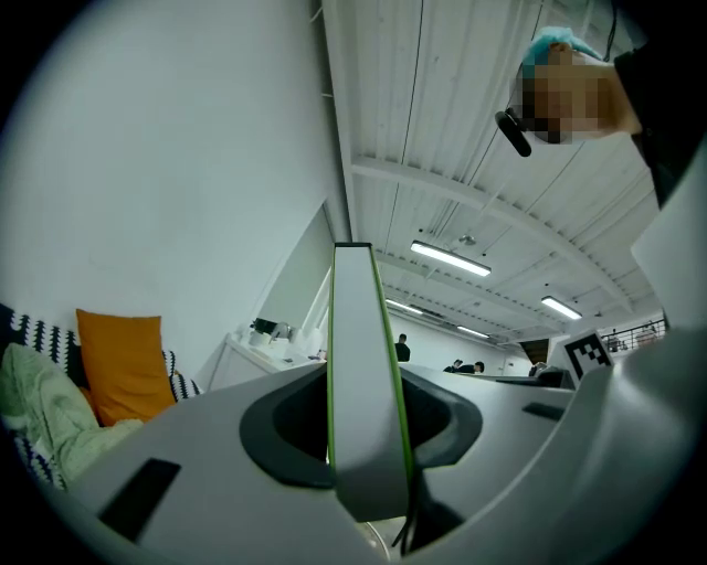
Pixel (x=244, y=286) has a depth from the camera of 3.5 ft.
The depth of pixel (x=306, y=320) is 9.4 ft.
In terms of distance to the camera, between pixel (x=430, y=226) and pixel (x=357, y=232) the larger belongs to pixel (x=357, y=232).
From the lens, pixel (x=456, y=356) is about 14.0 ft away.
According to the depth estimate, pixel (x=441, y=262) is 9.3 ft from the camera.
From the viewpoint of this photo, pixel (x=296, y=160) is 3.6 ft away.
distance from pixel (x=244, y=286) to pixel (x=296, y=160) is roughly 3.4 ft
